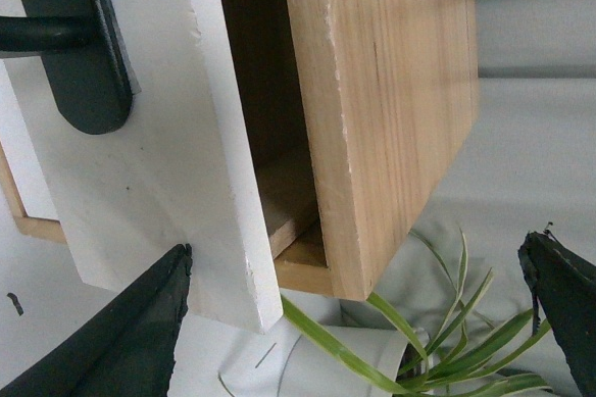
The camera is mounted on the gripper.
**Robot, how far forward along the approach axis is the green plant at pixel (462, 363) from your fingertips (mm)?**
194 millimeters

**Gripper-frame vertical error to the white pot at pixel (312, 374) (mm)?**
338 millimeters down

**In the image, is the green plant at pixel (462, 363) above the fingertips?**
no

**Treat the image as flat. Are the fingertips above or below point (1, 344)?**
above

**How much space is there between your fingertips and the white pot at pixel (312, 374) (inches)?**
15.0 inches

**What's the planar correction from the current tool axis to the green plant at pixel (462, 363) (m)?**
0.162 meters right; 0.348 meters down

